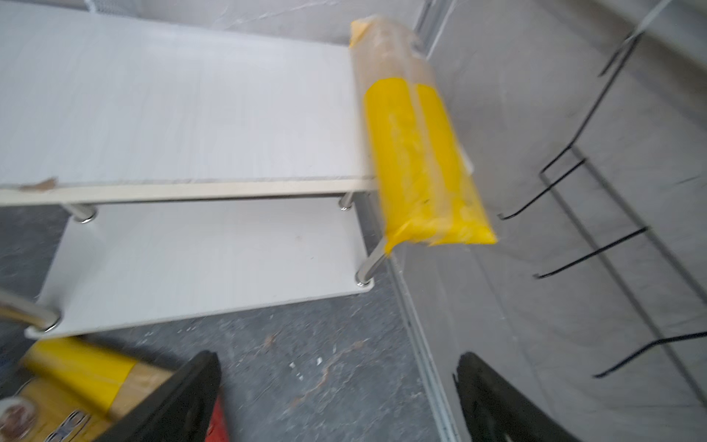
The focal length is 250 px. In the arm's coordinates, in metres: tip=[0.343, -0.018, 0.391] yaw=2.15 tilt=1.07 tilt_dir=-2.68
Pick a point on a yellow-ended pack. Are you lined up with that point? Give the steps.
Yellow-ended pack: pixel (431, 203)
Going straight down, the gripper lands at: (287, 389)
Offset right in the picture ≈ 0.062 m
Offset up in the picture ≈ 0.085 m
Picture right, in the arm's axes = (cos(yaw), sin(yaw)) = (cos(2.15), sin(2.15)) = (-0.547, 0.837)
Picture up, in the arm's axes = (-sin(yaw), cos(yaw)) = (-0.837, -0.547)
Move = offset right × picture right + offset up × picture up = 0.062 × (-0.547, 0.837) + 0.085 × (-0.837, -0.547) = (-0.105, 0.005) m
Target = tip + move = (0.343, -0.018) + (-0.105, 0.005) = (0.238, -0.013) m
Length of the move = √((-0.105)² + 0.005²) = 0.105 m
Lined up (within 0.02 m)? 0.105 ≥ 0.02, so no
